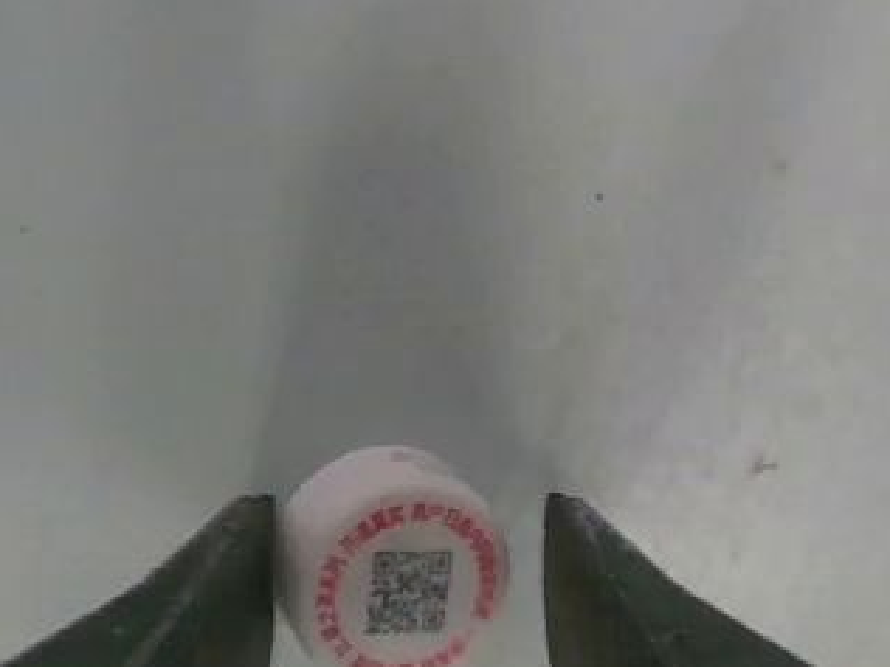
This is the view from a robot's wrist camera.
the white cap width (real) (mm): 30
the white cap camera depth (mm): 140
